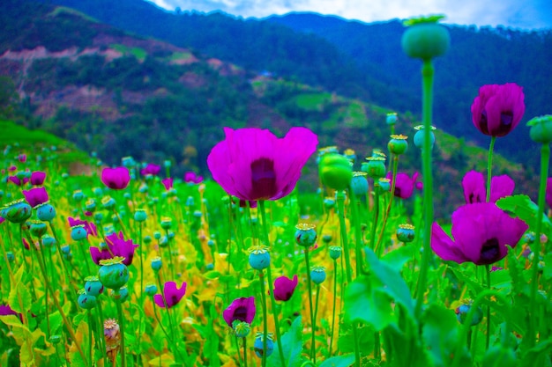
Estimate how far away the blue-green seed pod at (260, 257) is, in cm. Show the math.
Opposite edges: (259, 246), (259, 271)
Real span: about 3.0 cm
Apparent span = 271 - 246 = 25 px
Focal length: about 380 px
Distance = focal length * real span / apparent span = 380 * 3.0 / 25 = 45.6 cm
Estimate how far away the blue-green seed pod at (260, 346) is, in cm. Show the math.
Opposite edges: (261, 333), (261, 357)
Real span: about 3.6 cm
Apparent span = 357 - 333 = 24 px
Distance = focal length * real span / apparent span = 380 * 3.6 / 24 = 57.0 cm
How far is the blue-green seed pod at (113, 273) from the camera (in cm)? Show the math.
Opposite edges: (115, 256), (114, 290)
Real span: about 4.0 cm
Apparent span = sqrt((115 - 114)^2 + (290 - 256)^2) = 34 px
Distance = focal length * real span / apparent span = 380 * 4.0 / 34 = 44.7 cm
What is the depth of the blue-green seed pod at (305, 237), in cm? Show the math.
Opposite edges: (305, 223), (305, 248)
Real span: about 3.5 cm
Apparent span = 248 - 223 = 25 px
Distance = focal length * real span / apparent span = 380 * 3.5 / 25 = 53.2 cm
